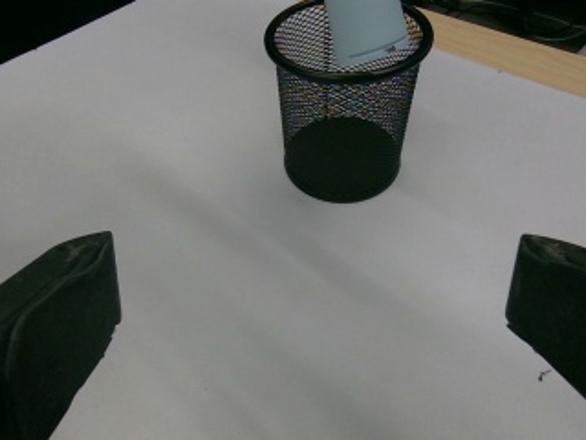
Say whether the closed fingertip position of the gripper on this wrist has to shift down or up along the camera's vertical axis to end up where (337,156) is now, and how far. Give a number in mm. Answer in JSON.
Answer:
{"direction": "up", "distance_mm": 46}

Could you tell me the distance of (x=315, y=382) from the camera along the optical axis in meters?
0.199

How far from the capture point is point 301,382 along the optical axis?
200 millimetres

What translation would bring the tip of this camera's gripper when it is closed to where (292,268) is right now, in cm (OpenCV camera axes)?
(-0.5, 2.1, 12.7)

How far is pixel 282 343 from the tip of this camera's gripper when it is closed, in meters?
0.116

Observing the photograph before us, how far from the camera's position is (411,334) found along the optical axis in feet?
0.695

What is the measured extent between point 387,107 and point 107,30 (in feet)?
1.228

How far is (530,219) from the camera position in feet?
0.828

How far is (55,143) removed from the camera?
1.057 feet

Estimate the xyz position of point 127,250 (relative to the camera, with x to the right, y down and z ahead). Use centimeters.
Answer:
(-10.8, 2.0, 25.4)

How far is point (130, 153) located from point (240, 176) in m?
0.096

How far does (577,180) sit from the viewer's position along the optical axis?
0.268m

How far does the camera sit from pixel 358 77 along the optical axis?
0.190m

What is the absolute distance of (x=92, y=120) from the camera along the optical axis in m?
0.339

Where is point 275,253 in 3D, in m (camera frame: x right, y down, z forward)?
(-0.011, 0.021, 0.247)

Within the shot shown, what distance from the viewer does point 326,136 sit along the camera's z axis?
0.225m

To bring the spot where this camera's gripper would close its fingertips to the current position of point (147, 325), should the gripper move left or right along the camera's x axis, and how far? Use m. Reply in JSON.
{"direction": "left", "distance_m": 0.087}

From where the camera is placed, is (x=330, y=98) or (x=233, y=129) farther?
(x=233, y=129)

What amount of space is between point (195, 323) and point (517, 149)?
250 mm

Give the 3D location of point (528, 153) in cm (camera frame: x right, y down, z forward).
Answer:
(16.6, -4.7, 28.6)

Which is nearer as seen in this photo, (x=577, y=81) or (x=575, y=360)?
(x=575, y=360)

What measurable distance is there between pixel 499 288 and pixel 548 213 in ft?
0.223

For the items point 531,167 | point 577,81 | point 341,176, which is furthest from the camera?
point 577,81

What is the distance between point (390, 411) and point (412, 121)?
0.698 feet

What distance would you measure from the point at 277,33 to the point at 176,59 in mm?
205

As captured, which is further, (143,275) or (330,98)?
(143,275)

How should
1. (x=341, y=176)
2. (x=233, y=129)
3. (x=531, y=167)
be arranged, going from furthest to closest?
(x=233, y=129) > (x=531, y=167) > (x=341, y=176)
